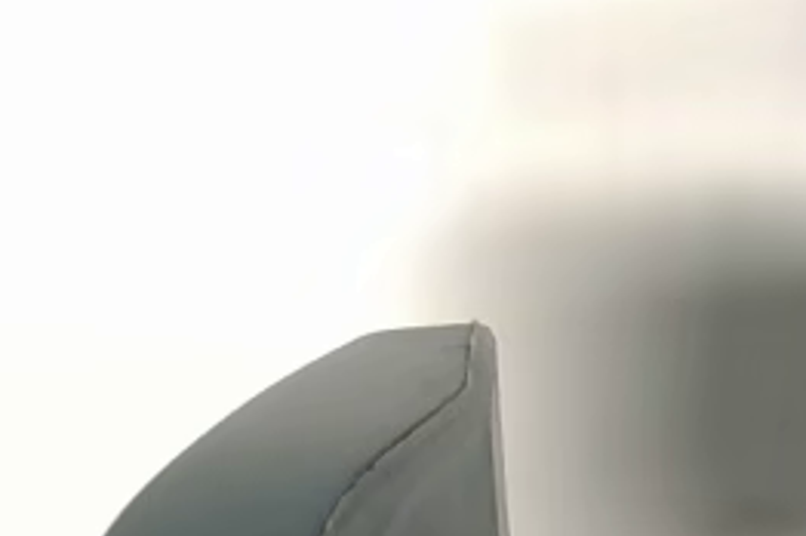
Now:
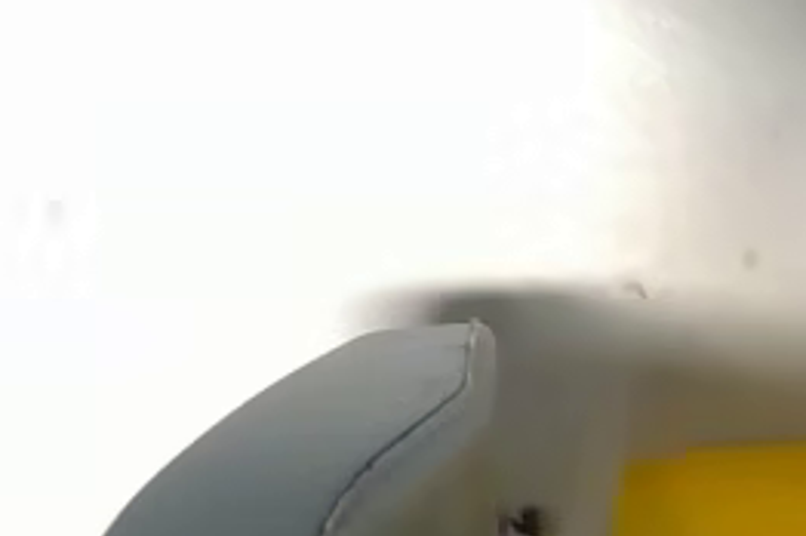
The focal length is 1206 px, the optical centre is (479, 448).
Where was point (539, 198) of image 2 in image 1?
out of view
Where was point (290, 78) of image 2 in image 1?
out of view
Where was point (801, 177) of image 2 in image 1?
out of view
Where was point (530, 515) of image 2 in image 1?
out of view
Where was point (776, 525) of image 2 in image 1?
out of view
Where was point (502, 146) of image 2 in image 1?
out of view
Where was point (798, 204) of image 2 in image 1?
out of view
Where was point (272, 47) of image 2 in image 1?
out of view
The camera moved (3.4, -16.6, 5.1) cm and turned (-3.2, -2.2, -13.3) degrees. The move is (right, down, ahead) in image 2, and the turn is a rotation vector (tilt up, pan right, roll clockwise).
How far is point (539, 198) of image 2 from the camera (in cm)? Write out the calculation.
Match in image 1: out of view, so can't triangulate
Estimated depth ≈ 13.9 cm
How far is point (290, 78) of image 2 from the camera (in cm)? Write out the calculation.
Match in image 1: out of view, so can't triangulate
Estimated depth ≈ 13.6 cm
